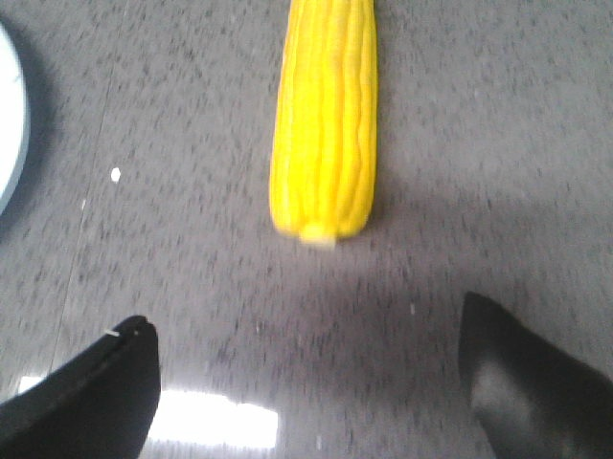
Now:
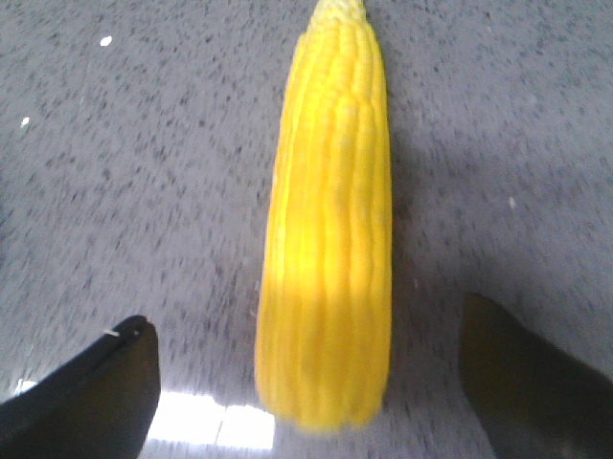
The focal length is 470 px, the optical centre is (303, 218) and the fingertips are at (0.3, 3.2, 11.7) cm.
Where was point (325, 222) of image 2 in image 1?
[323, 78]
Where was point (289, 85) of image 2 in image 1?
out of view
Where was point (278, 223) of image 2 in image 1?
[287, 85]
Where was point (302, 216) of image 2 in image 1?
[306, 76]
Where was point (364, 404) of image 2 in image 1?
[354, 209]
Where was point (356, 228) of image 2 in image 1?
[348, 82]
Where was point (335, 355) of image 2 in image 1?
[332, 170]
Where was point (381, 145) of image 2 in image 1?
[369, 28]
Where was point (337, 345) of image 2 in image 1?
[333, 164]
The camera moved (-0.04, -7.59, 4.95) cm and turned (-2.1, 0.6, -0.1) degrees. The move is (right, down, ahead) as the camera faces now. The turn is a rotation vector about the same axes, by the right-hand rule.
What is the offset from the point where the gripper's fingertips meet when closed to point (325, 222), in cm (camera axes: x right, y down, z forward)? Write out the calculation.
Same point in image 1: (323, 78)
Lens distortion: small
Corrected for the turn = (323, 78) rotated by (2.1, -0.6, 0.1) degrees = (319, 59)
Disparity in y = 59 - 222 = -163 px
Pixels from centre = 59 - 218 = -159 px
Depth = (focal length · move down - pixels from centre · move ahead) / disparity = (470 · (-7.59) - (-159) · 4.95) / (-163) = (-3567.3 - (-787.05)) / (-163) = -2780.25 / (-163) = 17.1 cm
Right of the camera = (x - centre x) · depth / focal length = (325 - 303) · 17.1 / 470 = 0.8 cm
Down from the camera = (y - centre y) · depth / focal length = (222 - 218) · 17.1 / 470 = 0.1 cm
Offset = (right, down, depth) - fingertips = (0.8, 0.1, 17.1) - (0.3, 3.2, 11.7) = (0.5, -3.1, 5.4) cm
Would the fingertips close on that exact spot? no
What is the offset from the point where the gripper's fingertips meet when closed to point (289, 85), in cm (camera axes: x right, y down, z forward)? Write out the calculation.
Same point in image 1: out of view, so can't triangulate
Estimated depth ≈ 19.8 cm
Right of the camera = (x - centre x) · depth / focal length = (289 - 303) · 19.8 / 470 = -0.6 cm
Down from the camera = (y - centre y) · depth / focal length = (85 - 218) · 19.8 / 470 = -5.6 cm
Offset = (right, down, depth) - fingertips = (-0.6, -5.6, 19.8) - (0.3, 3.2, 11.7) = (-0.9, -8.8, 8.1) cm
Would the fingertips close on that exact spot? no
